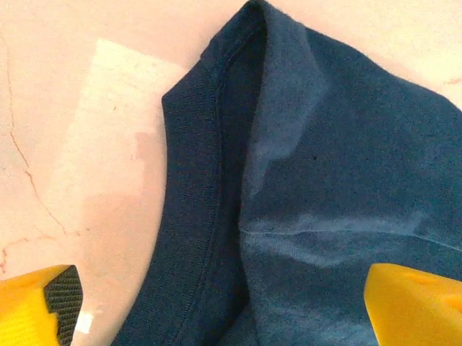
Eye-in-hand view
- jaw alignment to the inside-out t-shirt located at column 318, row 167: right 4 cm; up 1 cm
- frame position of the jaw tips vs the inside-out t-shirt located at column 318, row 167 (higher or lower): lower
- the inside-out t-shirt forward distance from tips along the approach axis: 5 cm
